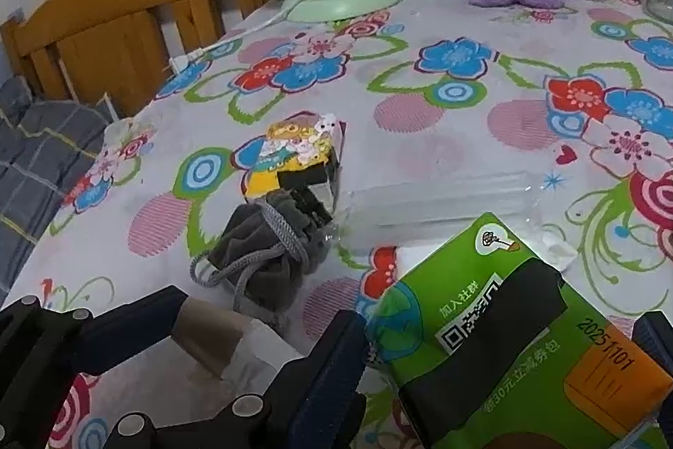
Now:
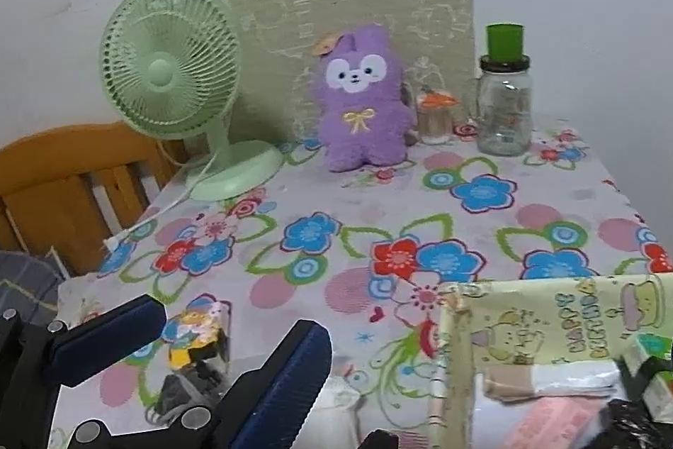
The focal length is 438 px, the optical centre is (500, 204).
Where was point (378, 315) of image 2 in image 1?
[568, 156]
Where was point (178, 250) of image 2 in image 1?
[268, 66]
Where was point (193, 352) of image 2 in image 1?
[285, 175]
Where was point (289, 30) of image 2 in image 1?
out of view
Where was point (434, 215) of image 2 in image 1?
[615, 62]
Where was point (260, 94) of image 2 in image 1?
out of view
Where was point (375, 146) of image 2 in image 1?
out of view
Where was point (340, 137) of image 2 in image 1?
out of view
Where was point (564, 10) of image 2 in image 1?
out of view
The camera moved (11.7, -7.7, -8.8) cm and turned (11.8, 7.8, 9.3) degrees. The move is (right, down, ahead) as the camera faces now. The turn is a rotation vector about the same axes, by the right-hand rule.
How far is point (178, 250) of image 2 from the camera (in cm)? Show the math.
Same point in image 1: (268, 66)
Lens distortion: too large to triangulate
Depth ≈ 45.0 cm
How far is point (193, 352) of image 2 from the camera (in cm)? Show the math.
Same point in image 1: (285, 175)
Lens distortion: too large to triangulate
Depth ≈ 29.6 cm
